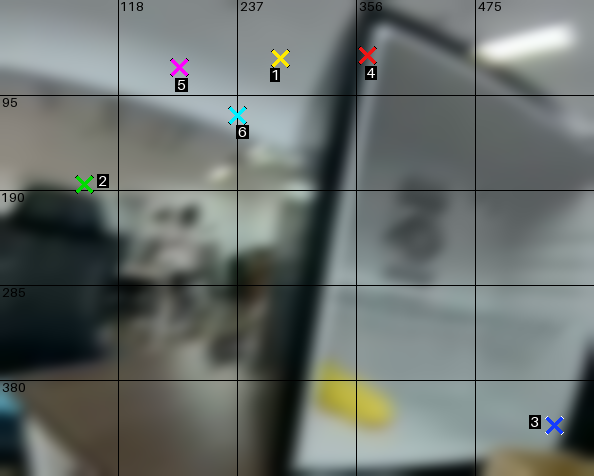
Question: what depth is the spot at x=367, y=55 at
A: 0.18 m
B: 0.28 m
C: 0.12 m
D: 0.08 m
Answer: B: 0.28 m

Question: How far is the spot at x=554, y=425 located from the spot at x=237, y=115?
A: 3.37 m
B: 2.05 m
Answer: A: 3.37 m

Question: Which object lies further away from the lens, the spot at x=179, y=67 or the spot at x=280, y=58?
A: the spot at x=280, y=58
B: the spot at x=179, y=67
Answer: A: the spot at x=280, y=58

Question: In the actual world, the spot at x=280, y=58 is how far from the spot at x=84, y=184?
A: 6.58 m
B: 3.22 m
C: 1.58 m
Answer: B: 3.22 m

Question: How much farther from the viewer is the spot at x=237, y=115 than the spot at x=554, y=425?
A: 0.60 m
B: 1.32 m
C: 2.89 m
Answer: C: 2.89 m

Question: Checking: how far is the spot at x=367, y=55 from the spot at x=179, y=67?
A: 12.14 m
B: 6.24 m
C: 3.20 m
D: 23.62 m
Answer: C: 3.20 m

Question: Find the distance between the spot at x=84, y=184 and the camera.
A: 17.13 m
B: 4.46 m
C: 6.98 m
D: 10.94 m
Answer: B: 4.46 m

